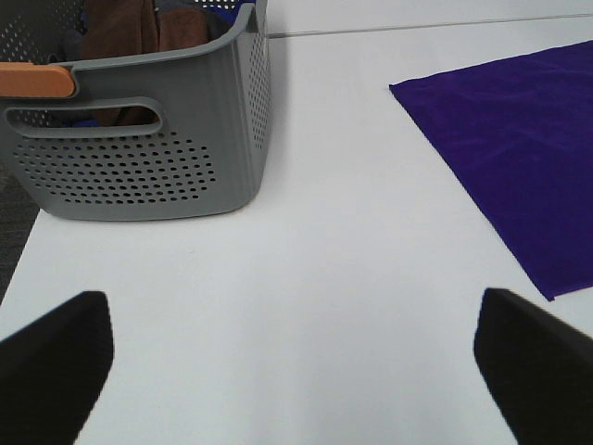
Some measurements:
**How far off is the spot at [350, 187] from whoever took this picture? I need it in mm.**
~486 millimetres

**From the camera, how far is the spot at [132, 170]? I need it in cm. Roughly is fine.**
~40 centimetres

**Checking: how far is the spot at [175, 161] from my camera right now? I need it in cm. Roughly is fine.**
~40 centimetres

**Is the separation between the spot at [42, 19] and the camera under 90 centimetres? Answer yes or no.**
yes

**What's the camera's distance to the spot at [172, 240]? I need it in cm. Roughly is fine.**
~45 centimetres

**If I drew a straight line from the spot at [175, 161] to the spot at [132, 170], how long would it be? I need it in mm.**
~40 millimetres

